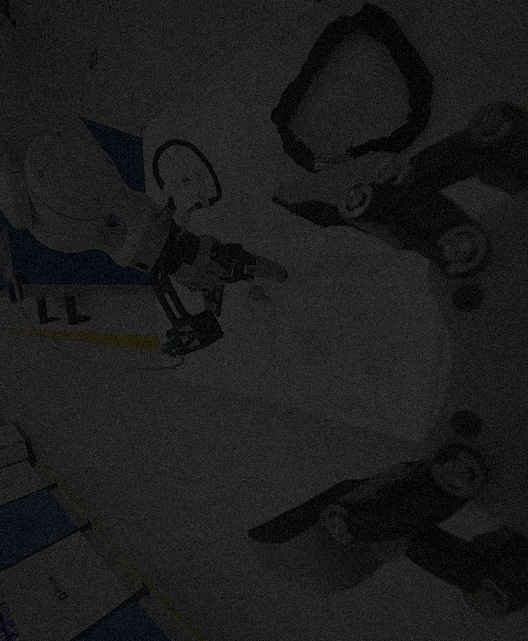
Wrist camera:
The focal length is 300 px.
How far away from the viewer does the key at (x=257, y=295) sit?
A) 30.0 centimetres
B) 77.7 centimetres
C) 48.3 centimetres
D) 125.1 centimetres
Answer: C) 48.3 centimetres
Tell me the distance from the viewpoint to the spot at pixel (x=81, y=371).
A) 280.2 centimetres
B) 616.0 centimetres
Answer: A) 280.2 centimetres
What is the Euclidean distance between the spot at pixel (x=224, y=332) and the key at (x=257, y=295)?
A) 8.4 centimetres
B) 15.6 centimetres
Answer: B) 15.6 centimetres
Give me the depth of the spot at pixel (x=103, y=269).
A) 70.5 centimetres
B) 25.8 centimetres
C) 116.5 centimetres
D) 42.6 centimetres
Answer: C) 116.5 centimetres
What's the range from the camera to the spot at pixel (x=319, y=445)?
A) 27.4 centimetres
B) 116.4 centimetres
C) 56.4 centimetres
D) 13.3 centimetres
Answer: B) 116.4 centimetres
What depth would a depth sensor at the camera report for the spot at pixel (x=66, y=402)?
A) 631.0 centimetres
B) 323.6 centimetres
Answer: B) 323.6 centimetres
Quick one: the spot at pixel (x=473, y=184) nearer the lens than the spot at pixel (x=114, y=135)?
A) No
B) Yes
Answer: B) Yes
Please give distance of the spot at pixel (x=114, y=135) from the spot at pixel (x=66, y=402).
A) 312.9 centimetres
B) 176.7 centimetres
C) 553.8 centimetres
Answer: A) 312.9 centimetres
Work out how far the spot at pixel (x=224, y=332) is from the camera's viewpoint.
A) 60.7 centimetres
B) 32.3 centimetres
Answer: A) 60.7 centimetres
